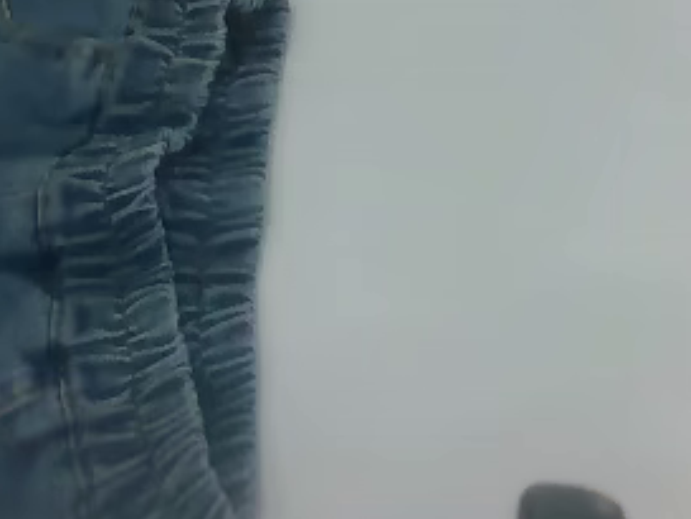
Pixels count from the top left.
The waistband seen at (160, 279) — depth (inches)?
20.2 in.
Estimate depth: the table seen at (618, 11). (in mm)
545 mm.
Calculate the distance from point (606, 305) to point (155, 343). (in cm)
14.5 cm.
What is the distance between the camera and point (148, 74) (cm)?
56.0 cm.
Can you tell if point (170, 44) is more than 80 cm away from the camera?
Nope.
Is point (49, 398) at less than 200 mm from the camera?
Nope.
